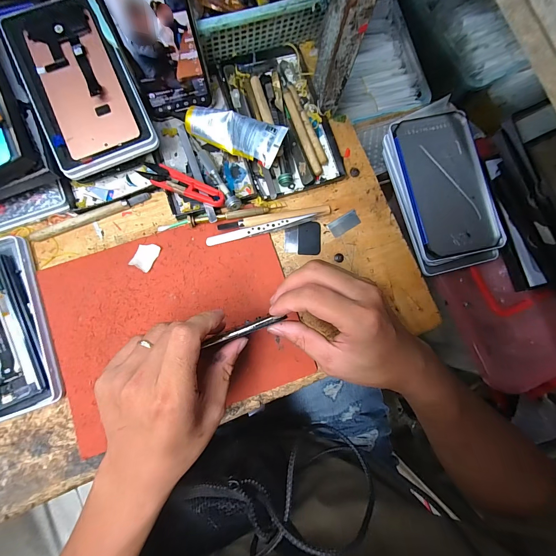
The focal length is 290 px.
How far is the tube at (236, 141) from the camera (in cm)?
31.9
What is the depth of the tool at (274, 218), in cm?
33.4
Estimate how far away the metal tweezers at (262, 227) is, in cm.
33.1
